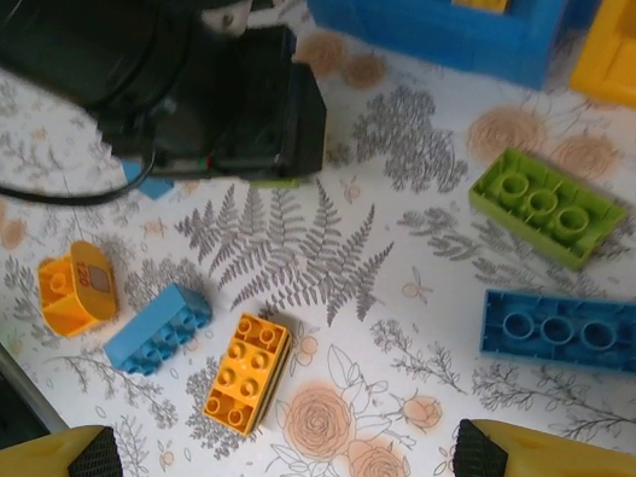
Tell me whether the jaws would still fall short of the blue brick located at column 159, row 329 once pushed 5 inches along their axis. yep
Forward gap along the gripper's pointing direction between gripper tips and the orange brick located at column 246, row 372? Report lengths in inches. 5.8 inches from the fingertips.
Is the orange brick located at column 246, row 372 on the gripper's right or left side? Left, no doubt.
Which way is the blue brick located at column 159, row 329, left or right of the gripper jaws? Left!
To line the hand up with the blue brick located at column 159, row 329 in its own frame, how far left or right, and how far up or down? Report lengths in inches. Move the gripper 2.9 inches left and 3.3 inches down.
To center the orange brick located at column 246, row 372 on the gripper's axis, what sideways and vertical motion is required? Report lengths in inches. It's 0.8 inches left and 3.8 inches down.
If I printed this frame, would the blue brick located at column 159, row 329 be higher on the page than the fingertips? Yep.
